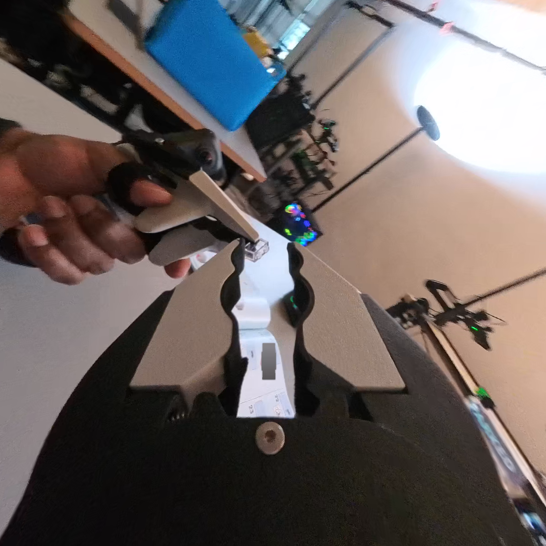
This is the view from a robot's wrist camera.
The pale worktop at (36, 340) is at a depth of 193 millimetres.
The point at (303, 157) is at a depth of 2680 millimetres.
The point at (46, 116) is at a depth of 308 millimetres.
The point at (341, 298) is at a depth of 94 millimetres.
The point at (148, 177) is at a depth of 164 millimetres.
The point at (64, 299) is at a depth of 222 millimetres.
